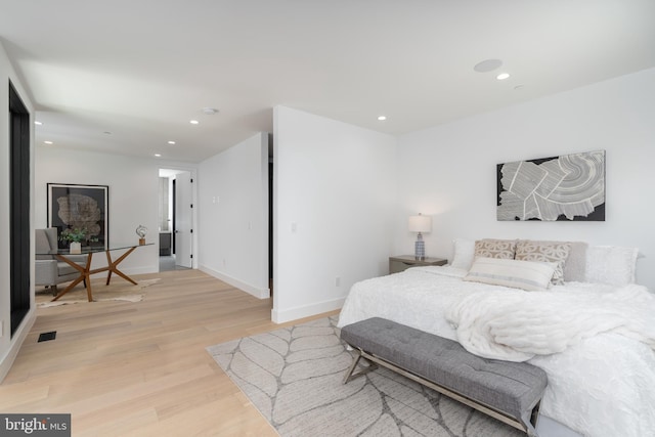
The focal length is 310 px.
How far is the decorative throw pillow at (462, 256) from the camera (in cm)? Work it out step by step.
Opposite edges: (465, 238), (460, 269)
Physical size ≈ 37.0 cm
Size in the image = √((465 − 460)² + (269 − 238)²) = 31 px
Depth = focal length × physical size ÷ size in the image = 310 × 37.0 ÷ 31 = 370.0 cm
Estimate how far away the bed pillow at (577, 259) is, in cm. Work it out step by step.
Opposite edges: (578, 241), (573, 281)
Physical size ≈ 37.3 cm
Size in the image = √((578 − 573)² + (281 − 241)²) = 40 px
Depth = focal length × physical size ÷ size in the image = 310 × 37.3 ÷ 40 = 289.1 cm
